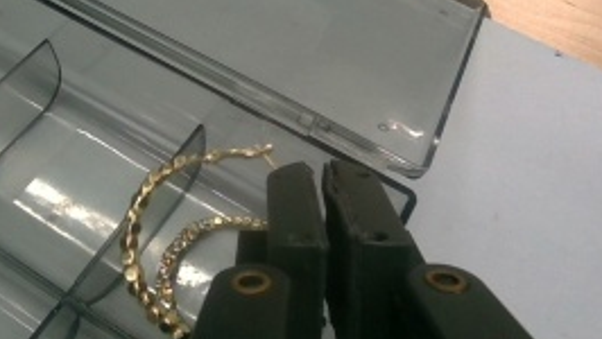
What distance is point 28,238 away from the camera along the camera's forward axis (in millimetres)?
143

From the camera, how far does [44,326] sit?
119 mm

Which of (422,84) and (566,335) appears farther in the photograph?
(422,84)

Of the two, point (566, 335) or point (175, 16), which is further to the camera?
point (175, 16)

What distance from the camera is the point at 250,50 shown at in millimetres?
190

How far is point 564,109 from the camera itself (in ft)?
0.65

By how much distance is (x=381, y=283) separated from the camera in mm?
76

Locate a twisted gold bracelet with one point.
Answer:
(139, 215)

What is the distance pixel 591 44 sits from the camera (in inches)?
9.70

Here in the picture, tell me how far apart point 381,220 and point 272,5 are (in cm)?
14.3

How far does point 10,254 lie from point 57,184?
0.99 inches

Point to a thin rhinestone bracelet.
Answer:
(188, 236)

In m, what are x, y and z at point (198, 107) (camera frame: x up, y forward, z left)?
(0.022, 0.173, 0.037)

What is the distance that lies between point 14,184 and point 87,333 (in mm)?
55

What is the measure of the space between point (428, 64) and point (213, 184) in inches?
3.88

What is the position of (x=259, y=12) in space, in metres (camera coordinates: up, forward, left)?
(0.064, 0.199, 0.017)

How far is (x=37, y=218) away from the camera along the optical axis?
14.7cm

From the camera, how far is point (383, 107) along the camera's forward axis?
0.18 meters

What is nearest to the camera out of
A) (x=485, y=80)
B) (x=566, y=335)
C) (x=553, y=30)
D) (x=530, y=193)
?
(x=566, y=335)
